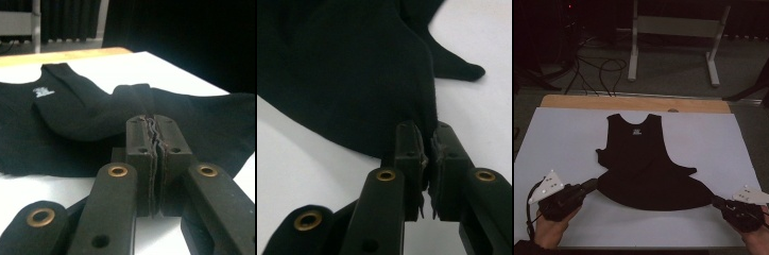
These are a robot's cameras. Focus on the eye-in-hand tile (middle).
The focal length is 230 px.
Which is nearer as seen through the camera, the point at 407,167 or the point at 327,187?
the point at 407,167

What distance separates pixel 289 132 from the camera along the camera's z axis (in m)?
0.21

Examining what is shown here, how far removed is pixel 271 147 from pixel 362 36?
0.391 feet

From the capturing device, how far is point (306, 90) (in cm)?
19.0

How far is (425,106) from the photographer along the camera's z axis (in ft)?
0.41

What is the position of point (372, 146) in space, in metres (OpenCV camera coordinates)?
(-0.009, 0.014, 0.171)

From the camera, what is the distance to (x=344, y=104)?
176 mm

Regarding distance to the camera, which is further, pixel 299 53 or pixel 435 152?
pixel 299 53

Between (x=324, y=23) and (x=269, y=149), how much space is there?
0.377 feet

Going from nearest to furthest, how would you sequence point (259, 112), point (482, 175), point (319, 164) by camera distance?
point (482, 175) → point (319, 164) → point (259, 112)

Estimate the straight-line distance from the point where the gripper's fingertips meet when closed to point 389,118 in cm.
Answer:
4.8

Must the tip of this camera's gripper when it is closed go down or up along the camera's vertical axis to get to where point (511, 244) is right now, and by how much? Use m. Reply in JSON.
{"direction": "down", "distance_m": 0.017}

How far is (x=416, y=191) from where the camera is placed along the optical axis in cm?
7.7

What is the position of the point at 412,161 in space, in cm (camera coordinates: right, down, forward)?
(0.9, 1.1, 7.7)

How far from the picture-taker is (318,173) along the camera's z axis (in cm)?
18.3

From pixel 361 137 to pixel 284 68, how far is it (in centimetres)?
8.9

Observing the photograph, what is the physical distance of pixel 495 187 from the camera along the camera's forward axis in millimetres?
64

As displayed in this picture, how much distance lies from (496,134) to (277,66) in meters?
0.19

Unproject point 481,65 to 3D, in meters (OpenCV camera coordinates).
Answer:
(0.100, -0.064, 0.231)

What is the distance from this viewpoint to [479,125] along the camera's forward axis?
0.631 feet

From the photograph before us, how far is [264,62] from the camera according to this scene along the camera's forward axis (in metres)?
0.20

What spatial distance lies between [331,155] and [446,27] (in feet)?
0.66

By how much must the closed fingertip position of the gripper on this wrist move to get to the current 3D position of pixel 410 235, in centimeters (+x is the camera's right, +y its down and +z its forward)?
(0.1, 6.5, 4.0)

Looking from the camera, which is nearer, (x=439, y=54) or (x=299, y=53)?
(x=299, y=53)

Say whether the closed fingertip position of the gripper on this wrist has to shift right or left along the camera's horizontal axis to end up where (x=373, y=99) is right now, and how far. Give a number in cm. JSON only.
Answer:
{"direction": "left", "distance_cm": 2.4}

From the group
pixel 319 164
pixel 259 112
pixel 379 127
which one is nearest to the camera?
pixel 379 127

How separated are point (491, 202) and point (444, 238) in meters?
0.11
